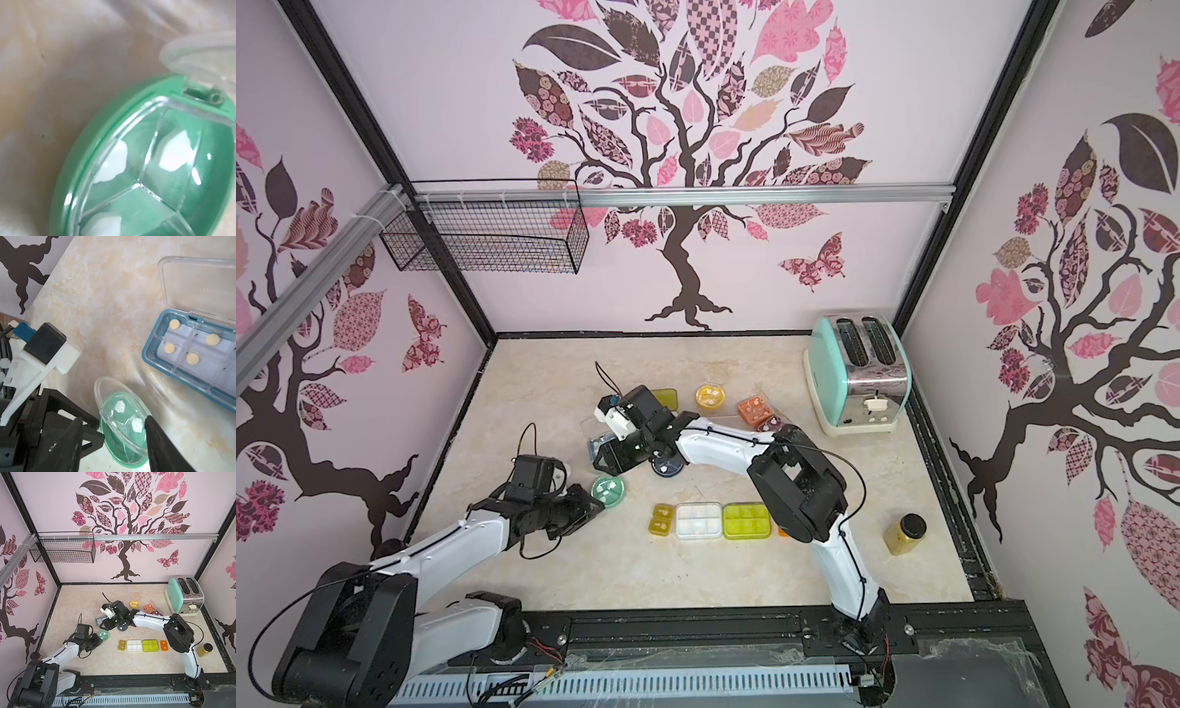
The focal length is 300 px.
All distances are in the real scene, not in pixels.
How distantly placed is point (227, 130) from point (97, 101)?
0.048 m

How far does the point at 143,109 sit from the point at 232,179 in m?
0.057

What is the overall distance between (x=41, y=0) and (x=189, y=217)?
0.087 m

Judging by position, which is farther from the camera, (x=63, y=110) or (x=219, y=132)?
(x=219, y=132)

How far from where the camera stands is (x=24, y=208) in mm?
79

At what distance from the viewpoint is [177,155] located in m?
0.106

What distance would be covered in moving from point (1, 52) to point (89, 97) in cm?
2.9

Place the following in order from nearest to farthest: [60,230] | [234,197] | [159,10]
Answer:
[60,230] < [159,10] < [234,197]

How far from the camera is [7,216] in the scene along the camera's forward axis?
76 mm

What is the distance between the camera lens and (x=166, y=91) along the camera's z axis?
8.7 cm

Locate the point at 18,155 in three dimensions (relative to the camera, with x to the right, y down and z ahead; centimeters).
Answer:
(-2.6, 0.9, 7.5)

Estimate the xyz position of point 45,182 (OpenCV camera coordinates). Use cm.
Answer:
(-2.1, 1.7, 8.3)

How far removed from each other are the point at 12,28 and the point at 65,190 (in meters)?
0.038

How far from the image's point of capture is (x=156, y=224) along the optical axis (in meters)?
0.108

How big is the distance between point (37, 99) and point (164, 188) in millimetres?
55

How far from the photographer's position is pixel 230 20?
13.2 centimetres

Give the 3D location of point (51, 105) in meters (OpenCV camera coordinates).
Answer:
(-0.018, -0.003, 0.080)

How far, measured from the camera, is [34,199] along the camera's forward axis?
8.1 cm

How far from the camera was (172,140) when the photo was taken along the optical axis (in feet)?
0.334

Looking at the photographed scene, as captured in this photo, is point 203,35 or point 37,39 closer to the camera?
point 37,39

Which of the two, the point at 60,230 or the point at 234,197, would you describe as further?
the point at 234,197

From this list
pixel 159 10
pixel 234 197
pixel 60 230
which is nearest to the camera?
pixel 60 230

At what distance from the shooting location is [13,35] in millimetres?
70
